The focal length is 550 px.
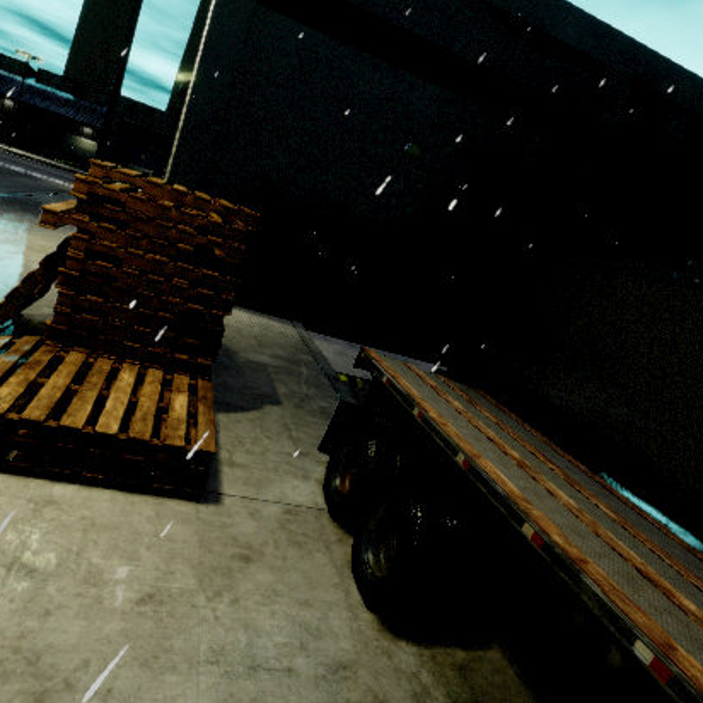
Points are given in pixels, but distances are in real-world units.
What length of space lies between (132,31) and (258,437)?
1110 centimetres

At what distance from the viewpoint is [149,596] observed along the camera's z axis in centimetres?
397

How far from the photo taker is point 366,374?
12889 millimetres

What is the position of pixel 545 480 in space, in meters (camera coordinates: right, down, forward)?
(1.68, 1.10, 4.76)

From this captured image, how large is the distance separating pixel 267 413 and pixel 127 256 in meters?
2.95

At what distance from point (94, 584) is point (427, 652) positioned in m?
2.52

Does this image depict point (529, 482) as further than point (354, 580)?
No

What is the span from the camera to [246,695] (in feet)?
11.4

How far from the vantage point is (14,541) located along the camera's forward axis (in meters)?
4.06

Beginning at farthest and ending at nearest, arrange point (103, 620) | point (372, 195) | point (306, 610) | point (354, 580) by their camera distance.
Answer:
1. point (372, 195)
2. point (354, 580)
3. point (306, 610)
4. point (103, 620)

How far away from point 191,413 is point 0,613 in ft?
8.88

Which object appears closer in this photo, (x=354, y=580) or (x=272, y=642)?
(x=272, y=642)

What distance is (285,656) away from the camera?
3857mm

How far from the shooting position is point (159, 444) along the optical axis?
5.04 meters

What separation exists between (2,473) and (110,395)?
4.00 ft

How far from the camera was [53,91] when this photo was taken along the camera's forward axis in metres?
71.1

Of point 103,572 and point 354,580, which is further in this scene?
point 354,580

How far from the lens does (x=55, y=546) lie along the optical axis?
4.14 metres

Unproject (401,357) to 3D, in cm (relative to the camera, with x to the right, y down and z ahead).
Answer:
(153, 14, 1640)

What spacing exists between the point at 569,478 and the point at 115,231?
5.54m

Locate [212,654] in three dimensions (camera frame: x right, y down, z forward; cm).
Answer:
(-90, 196, 367)

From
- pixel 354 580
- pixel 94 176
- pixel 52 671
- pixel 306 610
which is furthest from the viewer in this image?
pixel 94 176

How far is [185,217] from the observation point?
6.40 m
